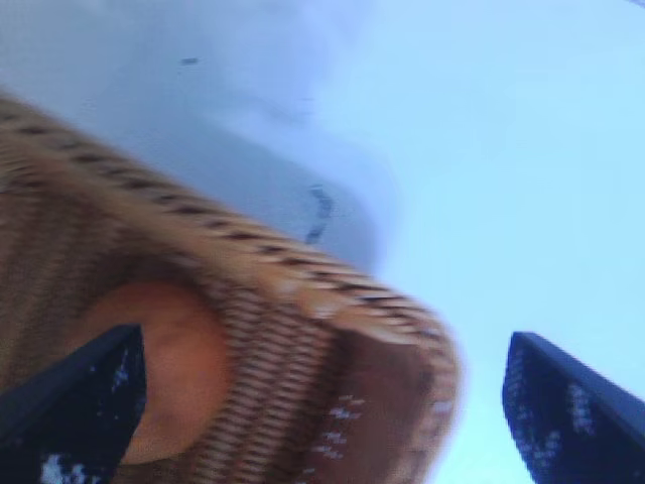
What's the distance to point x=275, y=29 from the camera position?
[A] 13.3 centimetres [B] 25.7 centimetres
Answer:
[B]
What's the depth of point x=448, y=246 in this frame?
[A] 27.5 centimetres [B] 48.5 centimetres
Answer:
[A]
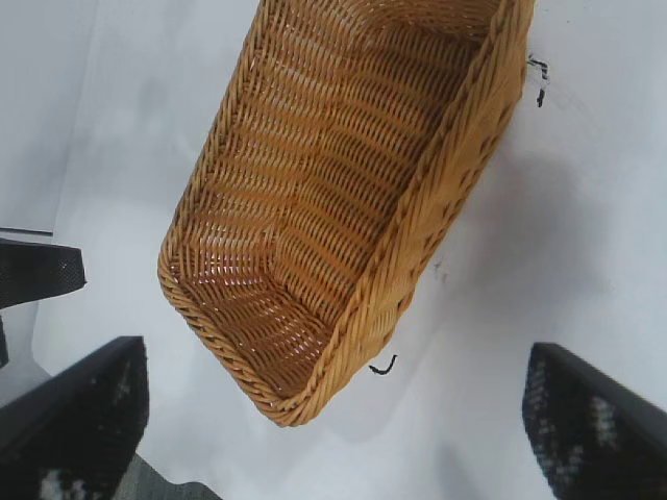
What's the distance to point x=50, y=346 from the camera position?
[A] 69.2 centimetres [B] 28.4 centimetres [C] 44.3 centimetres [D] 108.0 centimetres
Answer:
[A]
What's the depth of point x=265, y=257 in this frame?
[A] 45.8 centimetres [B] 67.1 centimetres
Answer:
[A]
